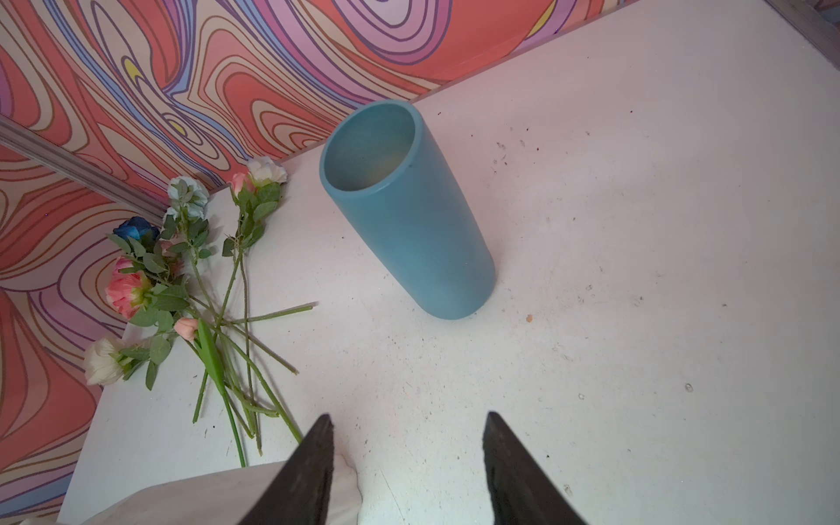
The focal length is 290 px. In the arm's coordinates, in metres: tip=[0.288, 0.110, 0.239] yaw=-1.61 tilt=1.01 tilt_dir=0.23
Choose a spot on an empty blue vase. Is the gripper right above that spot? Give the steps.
Empty blue vase: at (409, 218)
Spot straight below the gripper: (501, 432)
Offset right in the image ≈ -0.017 m
Offset up in the image ≈ 0.110 m
Image right, in the arm's axes = (cos(yaw), sin(yaw)) = (cos(-1.61), sin(-1.61)) = (-0.039, -0.999)
Image up, in the arm's axes = (-sin(yaw), cos(yaw)) = (0.999, -0.039)
Move = offset right × image right + offset up × image up = -0.017 × (-0.039, -0.999) + 0.110 × (0.999, -0.039) = (0.111, 0.013) m
New position = tip + move = (0.288, 0.110) + (0.111, 0.013) = (0.399, 0.123) m
Length of the move = √(0.111² + 0.013²) = 0.112 m
Lined up (within 0.02 m)? 0.112 ≥ 0.02, so no
